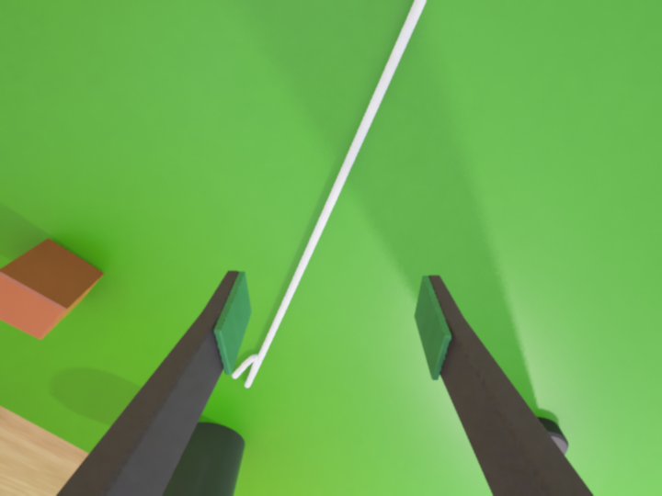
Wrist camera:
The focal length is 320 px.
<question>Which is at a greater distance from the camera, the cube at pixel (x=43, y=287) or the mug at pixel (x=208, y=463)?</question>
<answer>the mug</answer>
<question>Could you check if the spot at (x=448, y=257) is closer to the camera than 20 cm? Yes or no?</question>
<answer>no</answer>
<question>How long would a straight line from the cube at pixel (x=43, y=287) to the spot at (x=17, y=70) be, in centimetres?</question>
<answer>~14.4 cm</answer>
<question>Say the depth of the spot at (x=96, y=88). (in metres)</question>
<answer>~0.200 m</answer>
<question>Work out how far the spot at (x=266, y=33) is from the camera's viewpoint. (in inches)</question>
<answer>~7.2 in</answer>
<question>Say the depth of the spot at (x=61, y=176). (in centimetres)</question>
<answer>~23.0 cm</answer>
